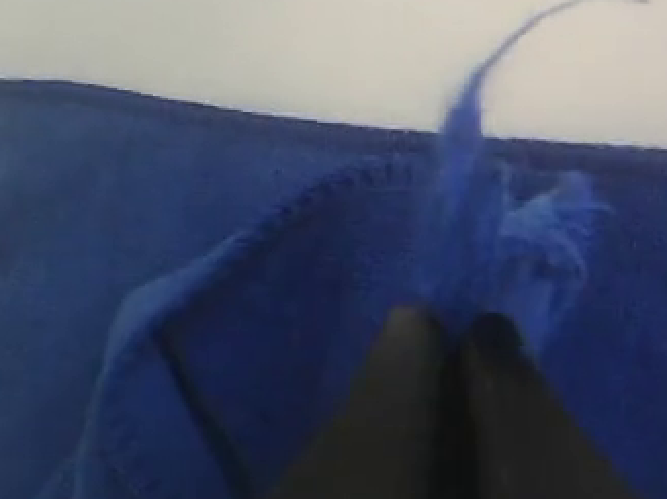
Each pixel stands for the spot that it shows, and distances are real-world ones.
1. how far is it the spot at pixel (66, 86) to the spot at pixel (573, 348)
about 160 mm
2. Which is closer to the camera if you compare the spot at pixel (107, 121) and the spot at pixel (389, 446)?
the spot at pixel (389, 446)
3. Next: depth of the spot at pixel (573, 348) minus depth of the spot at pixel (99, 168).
about -81 mm
